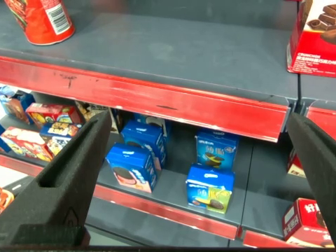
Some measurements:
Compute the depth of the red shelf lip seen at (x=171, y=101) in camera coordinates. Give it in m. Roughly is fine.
That's 0.27 m.
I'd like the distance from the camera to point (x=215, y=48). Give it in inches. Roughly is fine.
Around 12 in.
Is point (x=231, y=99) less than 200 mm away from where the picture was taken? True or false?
False
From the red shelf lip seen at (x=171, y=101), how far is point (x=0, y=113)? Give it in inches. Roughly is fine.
Looks like 34 in.
